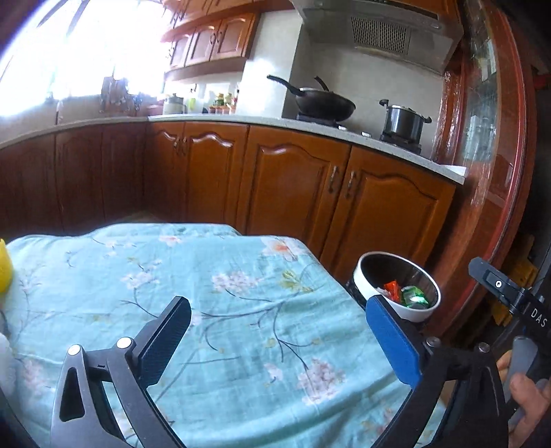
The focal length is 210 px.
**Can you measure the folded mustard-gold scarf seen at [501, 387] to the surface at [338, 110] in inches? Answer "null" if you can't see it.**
null

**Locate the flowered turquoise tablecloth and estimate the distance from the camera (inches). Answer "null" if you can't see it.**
[206, 292], 12.0 in

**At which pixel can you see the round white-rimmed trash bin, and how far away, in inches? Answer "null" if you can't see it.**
[367, 264], 18.4 in

